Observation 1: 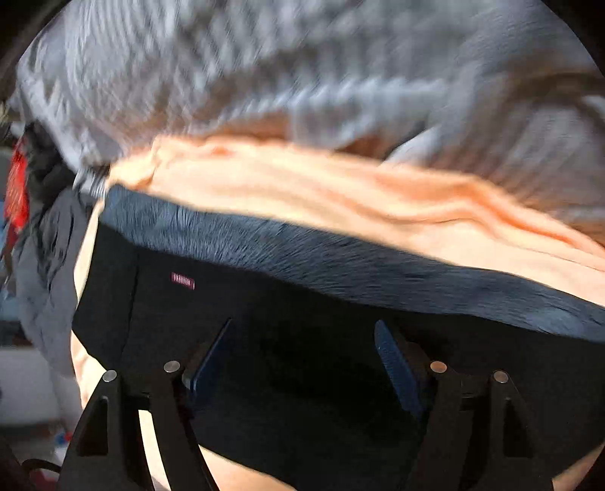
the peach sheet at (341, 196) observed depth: 5.1 inches
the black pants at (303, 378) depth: 4.5 inches
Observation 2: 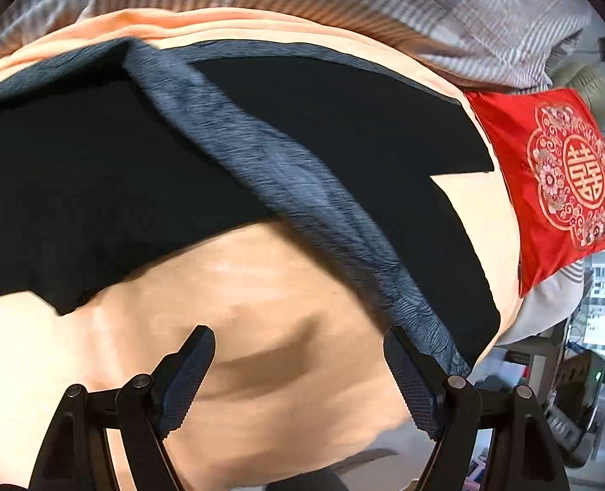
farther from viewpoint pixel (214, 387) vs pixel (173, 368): pixel (214, 387)
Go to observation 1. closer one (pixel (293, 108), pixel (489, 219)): pixel (489, 219)
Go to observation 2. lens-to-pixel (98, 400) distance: 2.2 inches
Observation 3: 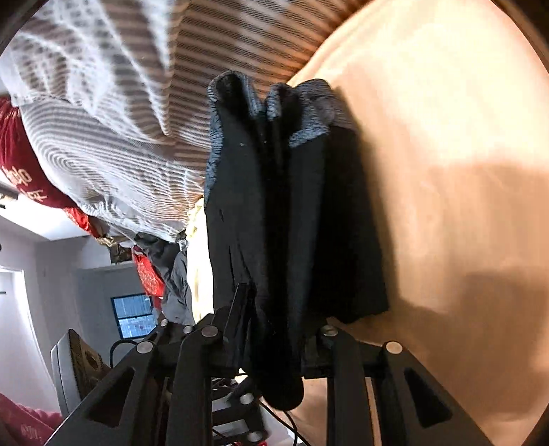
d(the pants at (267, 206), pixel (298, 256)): 1.2 inches
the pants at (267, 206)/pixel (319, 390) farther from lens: pixel (319, 390)
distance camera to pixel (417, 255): 3.8 inches
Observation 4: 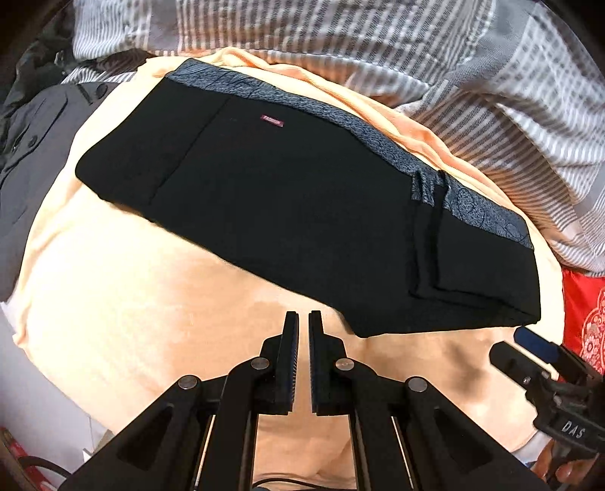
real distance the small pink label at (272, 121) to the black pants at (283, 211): 3.6 inches
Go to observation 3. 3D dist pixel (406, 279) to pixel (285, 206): 3.1 inches
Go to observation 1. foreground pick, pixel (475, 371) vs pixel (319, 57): pixel (475, 371)
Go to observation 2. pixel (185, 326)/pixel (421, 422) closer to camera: pixel (421, 422)
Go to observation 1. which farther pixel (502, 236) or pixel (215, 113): pixel (215, 113)
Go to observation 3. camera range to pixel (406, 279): 4.0 inches
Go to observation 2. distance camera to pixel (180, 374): 2.8 inches
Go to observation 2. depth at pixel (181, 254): 5.4 inches
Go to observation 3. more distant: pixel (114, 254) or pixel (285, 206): pixel (114, 254)
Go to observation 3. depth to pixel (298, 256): 3.8 inches
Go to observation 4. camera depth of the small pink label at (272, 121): 7.5 inches
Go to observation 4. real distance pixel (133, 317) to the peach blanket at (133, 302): 0.5 inches
